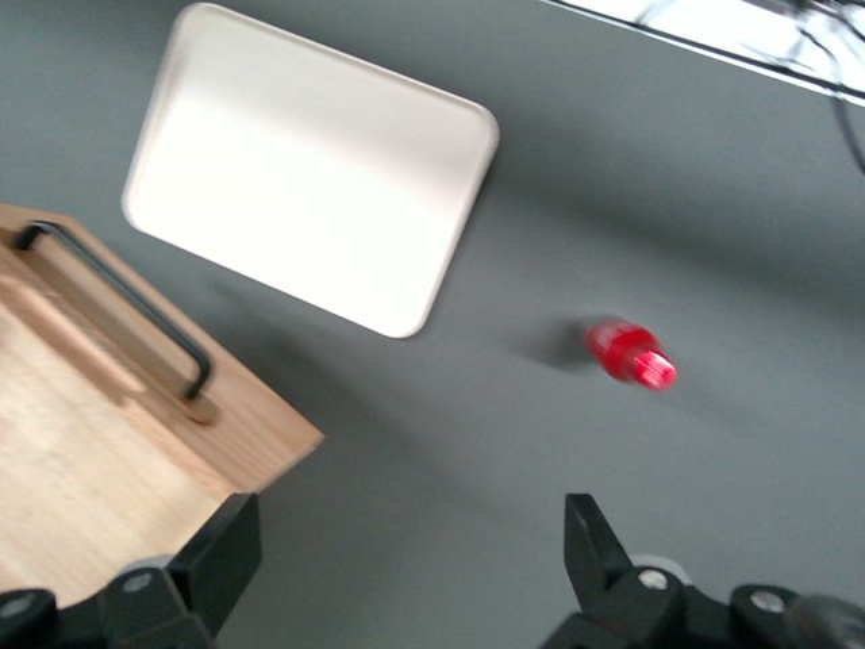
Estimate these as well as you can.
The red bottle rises 7.1 in from the tabletop.
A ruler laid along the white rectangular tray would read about 15.5 in.
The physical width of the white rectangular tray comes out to 10.7 in.
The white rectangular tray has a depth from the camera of 23.3 in.
